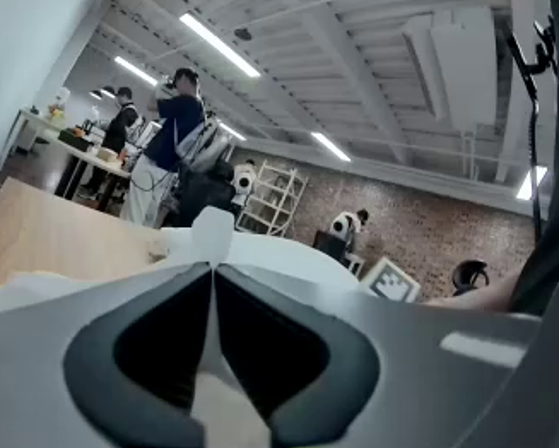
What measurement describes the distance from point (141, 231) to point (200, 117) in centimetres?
132.9

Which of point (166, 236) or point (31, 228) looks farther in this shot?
point (166, 236)

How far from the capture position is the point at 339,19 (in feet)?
7.085

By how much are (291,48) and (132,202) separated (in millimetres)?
2838

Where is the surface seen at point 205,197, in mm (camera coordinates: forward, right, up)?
(2315, -667, 227)

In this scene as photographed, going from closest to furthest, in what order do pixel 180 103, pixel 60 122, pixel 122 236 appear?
pixel 122 236 < pixel 180 103 < pixel 60 122

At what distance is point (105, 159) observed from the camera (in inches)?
68.08

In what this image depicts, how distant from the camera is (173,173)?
72.69 inches

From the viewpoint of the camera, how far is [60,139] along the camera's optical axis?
1406mm

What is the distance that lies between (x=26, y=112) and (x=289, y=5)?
2.984 metres

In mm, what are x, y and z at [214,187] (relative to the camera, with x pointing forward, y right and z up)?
(2356, -599, 330)

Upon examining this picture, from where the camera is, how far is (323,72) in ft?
10.934

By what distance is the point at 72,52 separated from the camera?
243.2cm

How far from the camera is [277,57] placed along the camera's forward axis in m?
3.286

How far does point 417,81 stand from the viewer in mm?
2796

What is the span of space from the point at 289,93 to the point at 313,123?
3.353ft

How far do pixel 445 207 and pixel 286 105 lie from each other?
3524 millimetres

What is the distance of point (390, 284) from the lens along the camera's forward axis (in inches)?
14.04

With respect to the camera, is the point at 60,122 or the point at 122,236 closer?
the point at 122,236

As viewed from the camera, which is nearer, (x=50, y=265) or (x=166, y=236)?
(x=50, y=265)

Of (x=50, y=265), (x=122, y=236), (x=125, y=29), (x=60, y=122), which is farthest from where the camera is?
(x=125, y=29)

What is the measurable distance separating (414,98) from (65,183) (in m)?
4.145

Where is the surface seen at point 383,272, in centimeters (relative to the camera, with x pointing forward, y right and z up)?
(36.6, 14.0, -6.9)
